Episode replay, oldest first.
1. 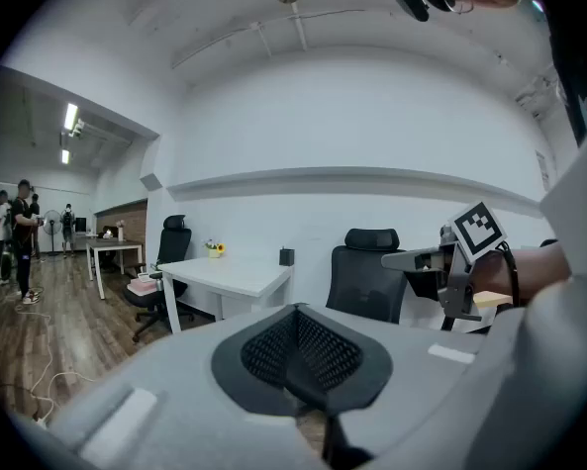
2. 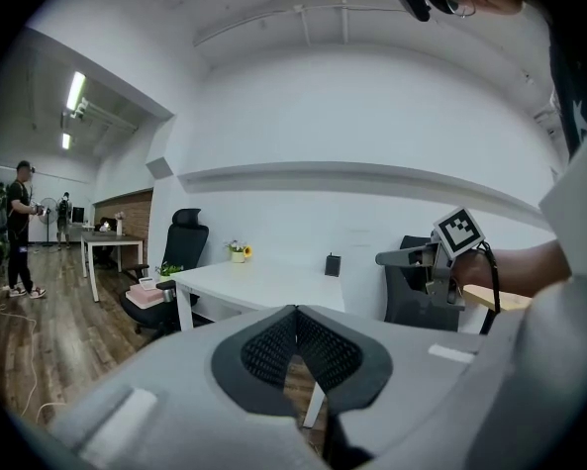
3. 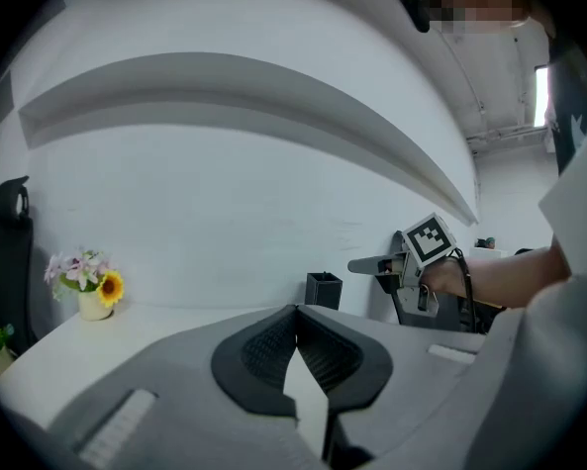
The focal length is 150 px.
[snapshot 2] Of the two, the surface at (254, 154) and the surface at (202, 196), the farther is the surface at (202, 196).
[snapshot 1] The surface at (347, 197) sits 109.4 centimeters from the camera.
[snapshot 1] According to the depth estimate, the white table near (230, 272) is 84.4 centimeters from the camera.
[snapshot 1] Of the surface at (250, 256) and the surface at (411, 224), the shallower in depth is the surface at (411, 224).
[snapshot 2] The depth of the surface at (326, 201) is 103.4 centimeters.
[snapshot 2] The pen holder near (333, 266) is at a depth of 89.9 centimeters.
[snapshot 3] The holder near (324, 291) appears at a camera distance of 41.9 centimeters.
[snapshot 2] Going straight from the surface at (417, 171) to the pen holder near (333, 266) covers 84.4 centimeters.
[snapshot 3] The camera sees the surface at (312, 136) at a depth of 50.3 centimeters.
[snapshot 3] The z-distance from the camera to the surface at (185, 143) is 35.3 centimeters.
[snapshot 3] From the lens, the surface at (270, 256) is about 47.4 centimeters away.
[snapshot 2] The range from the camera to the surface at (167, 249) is 112.2 centimeters.
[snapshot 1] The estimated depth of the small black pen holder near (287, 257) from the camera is 108.0 centimeters.
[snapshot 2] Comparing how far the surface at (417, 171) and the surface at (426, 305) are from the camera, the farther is the surface at (417, 171).
